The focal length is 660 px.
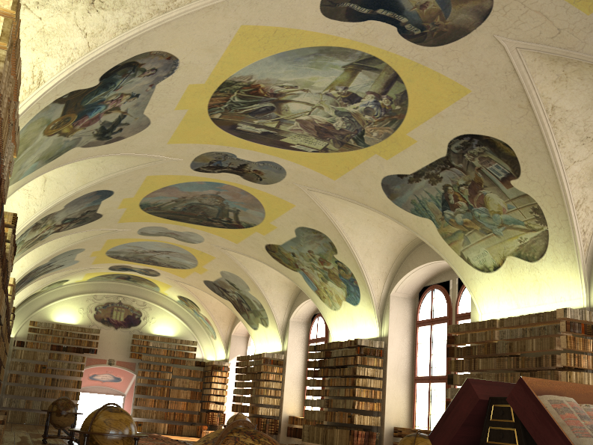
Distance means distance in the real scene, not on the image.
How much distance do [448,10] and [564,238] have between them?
5446 millimetres

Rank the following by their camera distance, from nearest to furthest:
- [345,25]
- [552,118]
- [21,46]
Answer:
[21,46] < [345,25] < [552,118]

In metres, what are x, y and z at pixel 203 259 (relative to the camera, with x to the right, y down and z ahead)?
(-3.75, 1.51, 26.62)

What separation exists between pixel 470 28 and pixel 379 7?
4.75ft

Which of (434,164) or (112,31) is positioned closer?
(112,31)

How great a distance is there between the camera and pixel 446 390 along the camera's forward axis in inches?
589

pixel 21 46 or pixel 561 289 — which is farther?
pixel 561 289

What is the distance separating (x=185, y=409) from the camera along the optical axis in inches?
1314

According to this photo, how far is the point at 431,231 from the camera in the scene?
16.1 meters

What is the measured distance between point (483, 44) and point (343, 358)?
38.2ft

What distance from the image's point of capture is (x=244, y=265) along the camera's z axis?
83.2 feet

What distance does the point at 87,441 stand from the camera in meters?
10.0

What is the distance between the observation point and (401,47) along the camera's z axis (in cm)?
1106

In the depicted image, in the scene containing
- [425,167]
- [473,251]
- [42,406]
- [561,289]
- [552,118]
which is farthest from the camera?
[42,406]

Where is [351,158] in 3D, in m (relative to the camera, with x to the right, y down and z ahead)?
(1.23, -1.46, 15.21)

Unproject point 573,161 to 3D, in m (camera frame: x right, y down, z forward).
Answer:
(4.95, -1.09, 12.18)

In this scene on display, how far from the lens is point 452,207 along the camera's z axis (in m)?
14.9

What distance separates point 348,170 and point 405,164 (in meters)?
1.64

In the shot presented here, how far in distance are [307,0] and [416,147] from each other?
4.98m

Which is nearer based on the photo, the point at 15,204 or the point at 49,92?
the point at 49,92

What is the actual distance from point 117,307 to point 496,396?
30357 mm

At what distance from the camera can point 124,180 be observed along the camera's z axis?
17080mm

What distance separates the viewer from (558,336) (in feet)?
41.6
